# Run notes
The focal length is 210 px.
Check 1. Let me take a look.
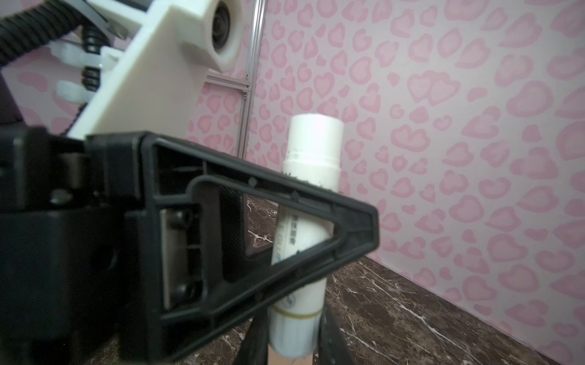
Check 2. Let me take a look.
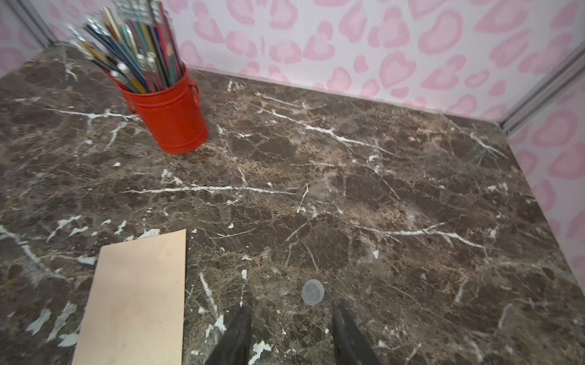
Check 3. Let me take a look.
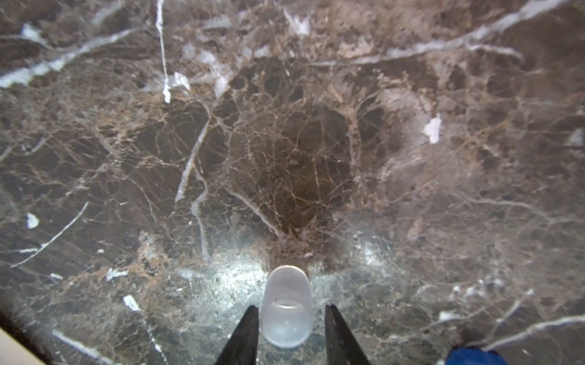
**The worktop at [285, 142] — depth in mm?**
101 millimeters

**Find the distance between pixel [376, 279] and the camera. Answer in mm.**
115 millimeters

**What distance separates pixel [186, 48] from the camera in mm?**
94 millimeters

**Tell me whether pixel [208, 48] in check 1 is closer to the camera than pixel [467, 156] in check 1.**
yes

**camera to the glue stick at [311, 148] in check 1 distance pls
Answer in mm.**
81 millimeters

